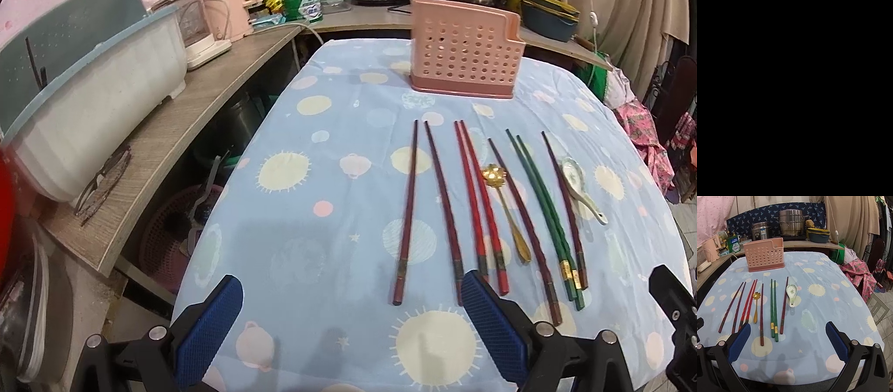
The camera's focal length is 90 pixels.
The camera is separated from the gold spoon at 756,307 by 26.6 cm.
From the look of it, the surface at 856,307 is 26.5 cm from the camera.
The camera depth at the white ceramic spoon at 792,293 is 31.2 cm.
The pink perforated utensil holder at 764,255 sits 39.0 cm from the camera.
The estimated depth of the surface at 791,260 from the camera is 51.4 cm.
The vector from the pink perforated utensil holder at 764,255 to the white ceramic spoon at 792,293 has a length of 23.4 cm.
Along the camera's viewing axis, the surface at 843,241 is 108.9 cm out.
